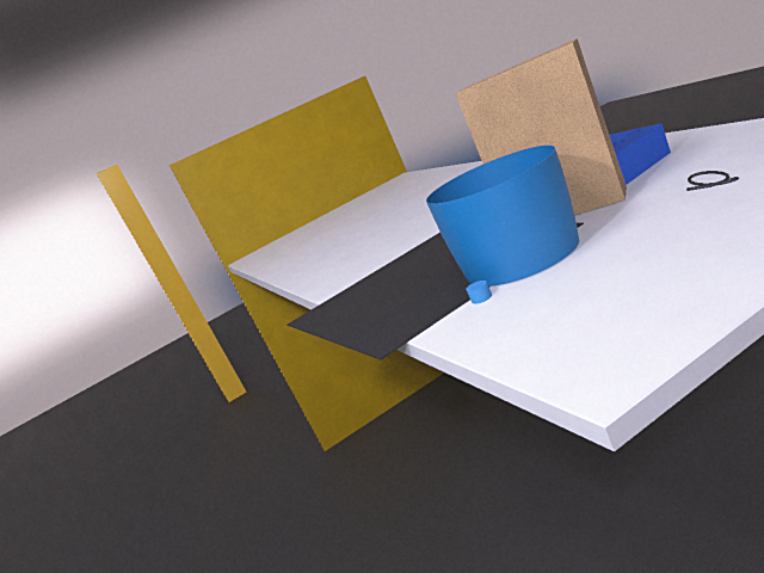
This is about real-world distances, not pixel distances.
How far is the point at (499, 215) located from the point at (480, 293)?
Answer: 10.8 cm
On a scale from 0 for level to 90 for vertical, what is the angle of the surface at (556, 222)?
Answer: 84°
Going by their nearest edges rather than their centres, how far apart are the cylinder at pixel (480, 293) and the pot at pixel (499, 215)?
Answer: 1.4 cm
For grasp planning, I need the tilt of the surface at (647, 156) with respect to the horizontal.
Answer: 90°
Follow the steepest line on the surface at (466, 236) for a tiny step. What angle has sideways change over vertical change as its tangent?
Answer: 4°
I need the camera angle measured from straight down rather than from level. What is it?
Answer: 74°
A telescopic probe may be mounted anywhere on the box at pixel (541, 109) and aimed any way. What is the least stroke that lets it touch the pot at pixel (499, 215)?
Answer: 3.5 cm
